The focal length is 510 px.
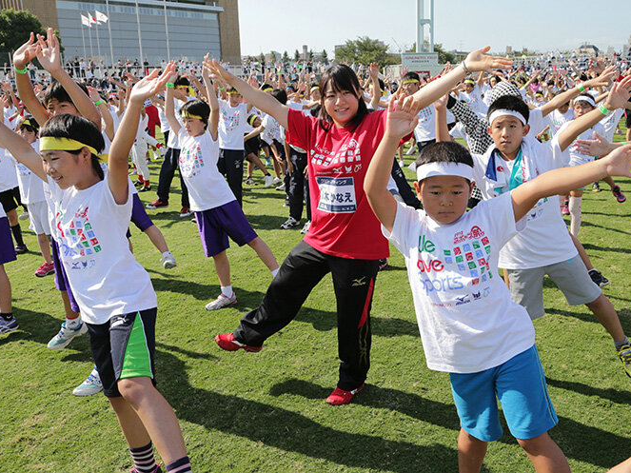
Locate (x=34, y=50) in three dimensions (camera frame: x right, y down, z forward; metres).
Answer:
(-1.99, -1.32, 3.67)

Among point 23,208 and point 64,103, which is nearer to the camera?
point 64,103

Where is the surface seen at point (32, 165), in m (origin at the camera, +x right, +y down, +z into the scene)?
(-1.74, -0.44, 3.18)

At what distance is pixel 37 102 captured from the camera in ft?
12.9

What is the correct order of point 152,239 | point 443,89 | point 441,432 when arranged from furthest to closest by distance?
point 152,239 → point 441,432 → point 443,89

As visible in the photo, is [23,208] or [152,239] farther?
[23,208]

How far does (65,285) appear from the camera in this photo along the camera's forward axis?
437cm

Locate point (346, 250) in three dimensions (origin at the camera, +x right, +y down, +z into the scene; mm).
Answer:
(209, 94, 3385)

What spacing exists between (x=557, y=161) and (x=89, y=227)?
3.05 meters

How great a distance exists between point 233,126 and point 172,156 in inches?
62.3

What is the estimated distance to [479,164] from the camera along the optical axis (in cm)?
366

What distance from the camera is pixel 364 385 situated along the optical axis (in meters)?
3.89

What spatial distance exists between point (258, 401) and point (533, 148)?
269 cm

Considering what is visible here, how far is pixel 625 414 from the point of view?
3347mm

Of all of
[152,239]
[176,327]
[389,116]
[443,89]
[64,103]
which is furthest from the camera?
[152,239]

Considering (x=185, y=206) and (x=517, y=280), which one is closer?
(x=517, y=280)

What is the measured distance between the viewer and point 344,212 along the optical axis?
132 inches

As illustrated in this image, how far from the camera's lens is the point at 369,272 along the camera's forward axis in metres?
3.46

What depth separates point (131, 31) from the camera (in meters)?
75.7

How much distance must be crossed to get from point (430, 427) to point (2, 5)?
87.1 m

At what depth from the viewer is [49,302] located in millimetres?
5986

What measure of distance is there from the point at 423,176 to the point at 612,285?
423 cm

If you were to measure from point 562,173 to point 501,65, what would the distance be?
0.74 metres
